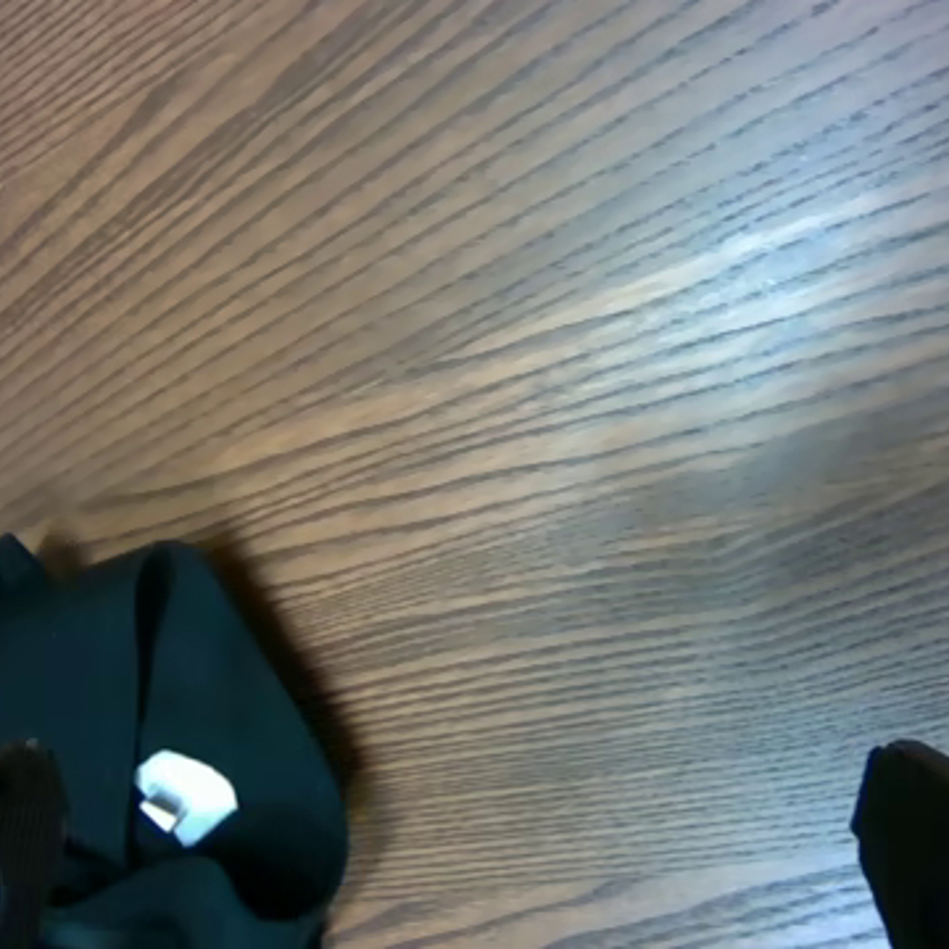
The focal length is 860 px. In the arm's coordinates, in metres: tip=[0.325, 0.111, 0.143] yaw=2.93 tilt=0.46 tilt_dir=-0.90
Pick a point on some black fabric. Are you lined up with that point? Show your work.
Black fabric: at (101, 662)
Where the gripper would land: (659, 527)
Offset right in the picture ≈ -0.164 m
Offset up in the picture ≈ -0.050 m
Picture right, in the arm's axes = (cos(yaw), sin(yaw)) = (cos(2.93), sin(2.93)) = (-0.978, 0.210)
Picture up, in the arm's axes = (-sin(yaw), cos(yaw)) = (-0.210, -0.978)
Move = offset right · picture right + offset up · picture up = -0.164 · (-0.978, 0.210) + (-0.050) · (-0.210, -0.978) = (0.171, 0.014) m
New position = tip + move = (0.325, 0.111) + (0.171, 0.014) = (0.496, 0.125) m
Length of the move = √(0.171² + 0.014²) = 0.172 m
Lined up (within 0.02 m)? 0.172 ≥ 0.02, so no
